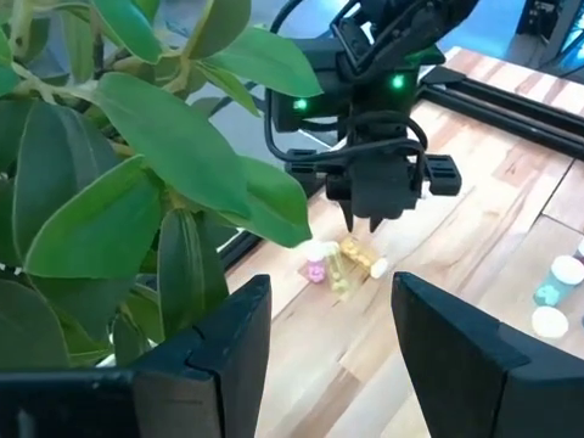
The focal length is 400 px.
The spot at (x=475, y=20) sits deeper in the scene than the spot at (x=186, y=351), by 238.5 cm.
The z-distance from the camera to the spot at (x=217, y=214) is 10.6 cm.
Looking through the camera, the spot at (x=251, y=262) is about 53.8 cm away.
